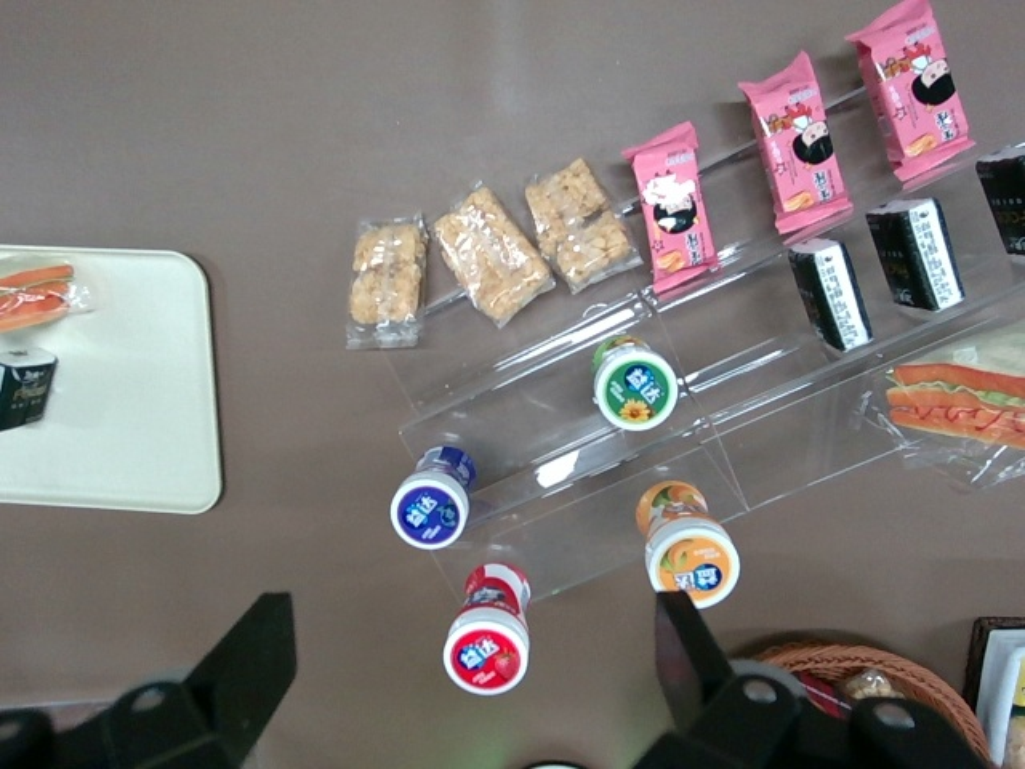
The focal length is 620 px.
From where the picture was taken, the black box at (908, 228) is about 40.9cm away.
